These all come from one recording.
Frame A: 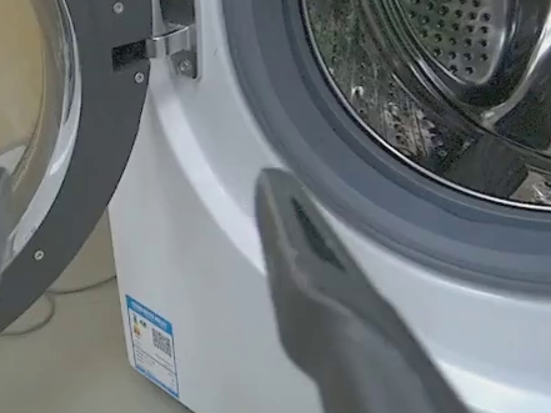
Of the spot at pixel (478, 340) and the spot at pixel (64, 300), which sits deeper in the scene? the spot at pixel (64, 300)
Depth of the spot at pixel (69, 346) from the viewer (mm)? approximately 784mm
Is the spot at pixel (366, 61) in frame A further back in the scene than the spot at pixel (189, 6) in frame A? yes
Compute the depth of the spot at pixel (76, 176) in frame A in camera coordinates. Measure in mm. approximately 448mm
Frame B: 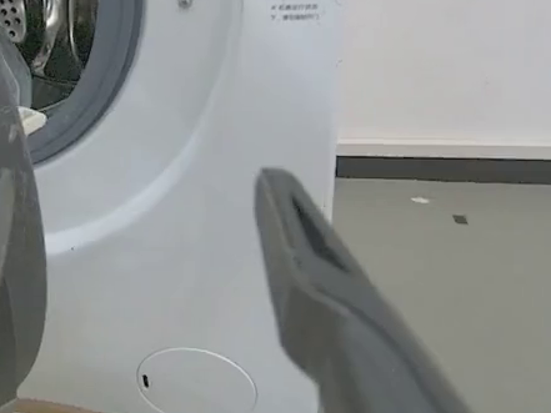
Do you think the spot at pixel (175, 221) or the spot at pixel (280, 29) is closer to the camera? the spot at pixel (280, 29)
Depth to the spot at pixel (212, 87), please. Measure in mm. approximately 436mm
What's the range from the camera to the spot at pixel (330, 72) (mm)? approximately 411mm
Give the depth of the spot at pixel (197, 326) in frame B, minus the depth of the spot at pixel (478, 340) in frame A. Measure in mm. 118mm
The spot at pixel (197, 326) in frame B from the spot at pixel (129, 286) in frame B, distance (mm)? approximately 72mm
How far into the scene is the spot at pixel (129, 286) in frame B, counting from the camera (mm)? approximately 529mm
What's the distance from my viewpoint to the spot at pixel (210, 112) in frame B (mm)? approximately 440mm
